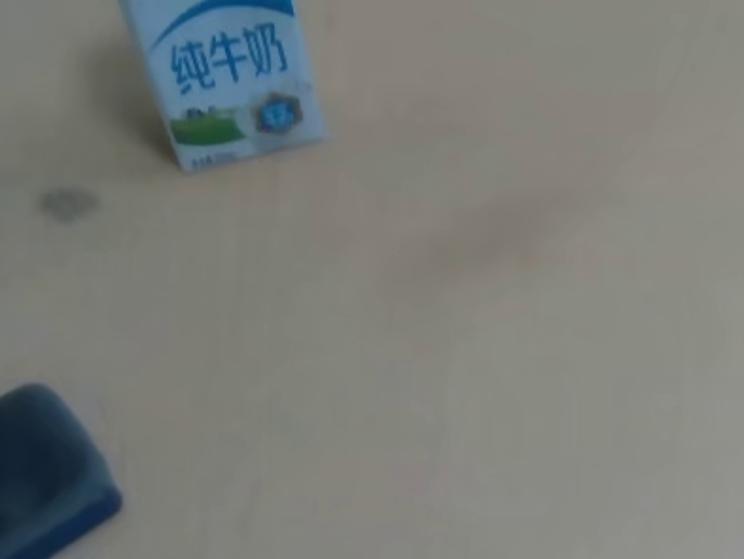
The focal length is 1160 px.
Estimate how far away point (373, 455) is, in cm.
43.0
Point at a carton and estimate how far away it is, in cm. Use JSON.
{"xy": [212, 33], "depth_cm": 47.0}
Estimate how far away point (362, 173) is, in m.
0.513
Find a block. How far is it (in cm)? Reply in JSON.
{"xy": [14, 497], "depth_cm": 40.0}
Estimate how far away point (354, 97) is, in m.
0.542
